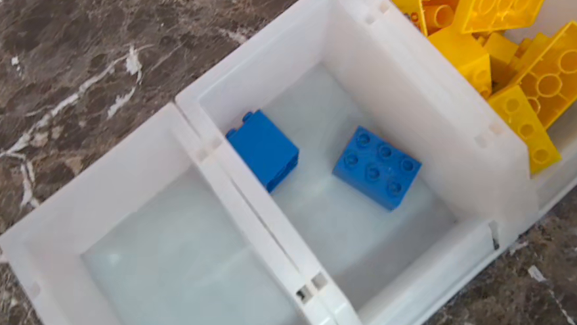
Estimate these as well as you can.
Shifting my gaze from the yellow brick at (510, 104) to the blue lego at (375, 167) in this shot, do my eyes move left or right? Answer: Left
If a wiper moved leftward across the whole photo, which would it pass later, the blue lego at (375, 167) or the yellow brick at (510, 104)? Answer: The blue lego
